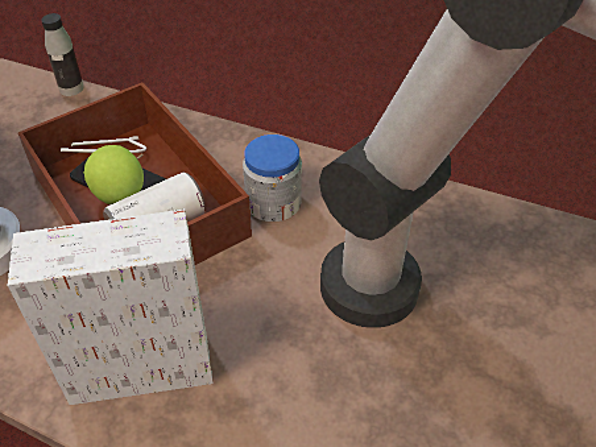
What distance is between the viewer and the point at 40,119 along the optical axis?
1053 millimetres

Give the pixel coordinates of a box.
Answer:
(114, 305)

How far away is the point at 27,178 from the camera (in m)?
0.96

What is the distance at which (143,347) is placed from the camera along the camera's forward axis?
654 mm

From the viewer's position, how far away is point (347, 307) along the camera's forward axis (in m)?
0.77

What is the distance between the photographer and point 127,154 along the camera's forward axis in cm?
86.5

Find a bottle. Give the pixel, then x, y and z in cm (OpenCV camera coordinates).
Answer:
[62,56], at (-37.7, -26.9, 104.0)

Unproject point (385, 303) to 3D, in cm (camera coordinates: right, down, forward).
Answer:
(9.8, 9.1, 76.6)

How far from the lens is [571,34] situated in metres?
2.52

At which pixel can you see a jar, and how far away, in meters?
(273,177), 0.836 meters

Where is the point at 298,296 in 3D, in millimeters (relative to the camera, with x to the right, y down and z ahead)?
(0, 89, 815)

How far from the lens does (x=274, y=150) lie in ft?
2.79

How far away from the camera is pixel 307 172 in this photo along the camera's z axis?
38.06 inches
